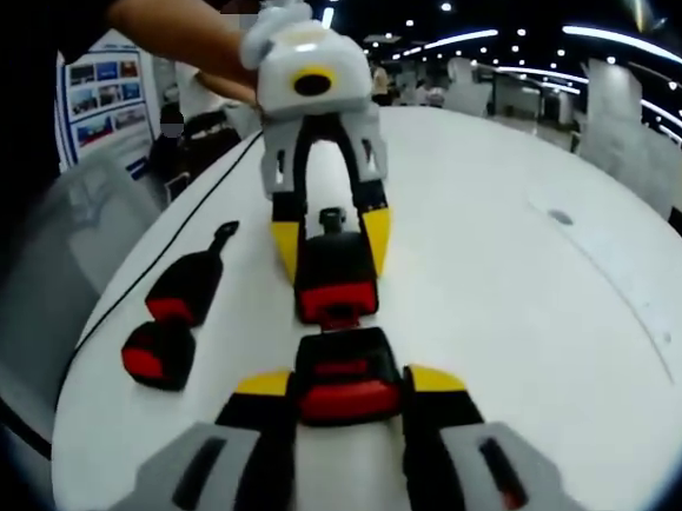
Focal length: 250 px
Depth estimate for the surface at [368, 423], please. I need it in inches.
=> 4.1 inches
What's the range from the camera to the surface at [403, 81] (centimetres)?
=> 500.6 centimetres
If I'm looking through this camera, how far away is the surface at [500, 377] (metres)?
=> 0.109 metres
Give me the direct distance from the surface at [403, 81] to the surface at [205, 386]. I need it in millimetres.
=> 6815 millimetres
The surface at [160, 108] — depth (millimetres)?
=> 1616 millimetres
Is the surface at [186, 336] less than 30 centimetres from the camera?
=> yes
